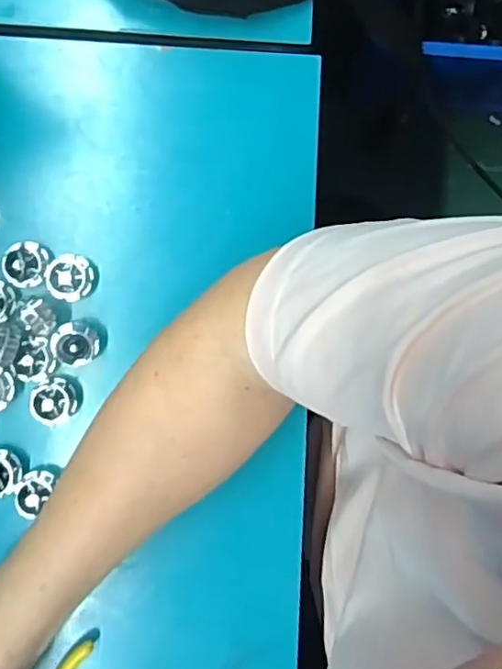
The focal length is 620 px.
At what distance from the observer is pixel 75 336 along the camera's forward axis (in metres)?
0.361

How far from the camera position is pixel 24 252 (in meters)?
0.360

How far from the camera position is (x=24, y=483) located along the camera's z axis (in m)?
0.374

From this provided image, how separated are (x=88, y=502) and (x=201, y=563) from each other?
0.099m

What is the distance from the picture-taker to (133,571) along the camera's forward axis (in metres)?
0.390

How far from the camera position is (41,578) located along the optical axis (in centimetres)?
33.2

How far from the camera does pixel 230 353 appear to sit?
0.973ft

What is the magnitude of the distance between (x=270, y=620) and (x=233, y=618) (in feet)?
0.071

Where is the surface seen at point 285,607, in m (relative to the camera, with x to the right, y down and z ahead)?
(0.022, 0.154, 0.388)

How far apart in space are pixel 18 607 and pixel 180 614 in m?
0.099

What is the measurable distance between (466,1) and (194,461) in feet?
2.807

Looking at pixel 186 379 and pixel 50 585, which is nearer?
pixel 186 379

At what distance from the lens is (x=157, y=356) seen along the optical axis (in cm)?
31.4

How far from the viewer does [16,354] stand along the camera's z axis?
1.185ft

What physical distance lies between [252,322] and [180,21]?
0.656 ft

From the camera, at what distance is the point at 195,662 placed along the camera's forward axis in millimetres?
397

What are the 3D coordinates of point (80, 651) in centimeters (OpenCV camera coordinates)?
(-9.3, 17.3, 38.8)

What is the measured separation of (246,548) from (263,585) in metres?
0.024

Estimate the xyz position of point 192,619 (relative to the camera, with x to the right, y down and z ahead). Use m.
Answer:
(-0.032, 0.163, 0.397)
